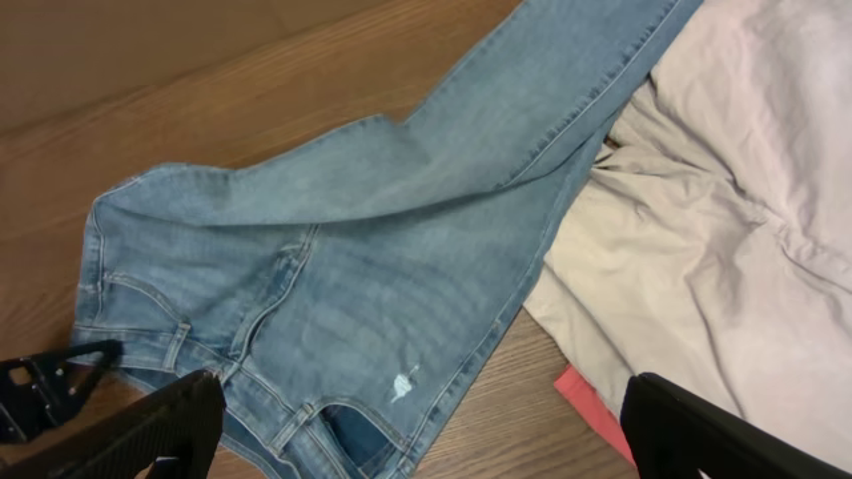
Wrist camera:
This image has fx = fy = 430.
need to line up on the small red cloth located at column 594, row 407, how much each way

15.1 centimetres right and 22.3 centimetres down.

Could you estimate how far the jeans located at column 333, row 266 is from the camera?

Roughly 46.0 centimetres from the viewpoint.

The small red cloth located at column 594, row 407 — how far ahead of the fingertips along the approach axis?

About 21.2 centimetres along the axis.

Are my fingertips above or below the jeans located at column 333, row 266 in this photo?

In the photo, the fingertips are below the jeans located at column 333, row 266.

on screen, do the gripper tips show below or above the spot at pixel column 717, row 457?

The gripper tips appear above the spot at pixel column 717, row 457 in the picture.

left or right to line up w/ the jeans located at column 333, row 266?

Pretty sure it's left.

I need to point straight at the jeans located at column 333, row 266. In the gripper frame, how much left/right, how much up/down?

Move the gripper 9.7 centimetres left and 14.8 centimetres down.

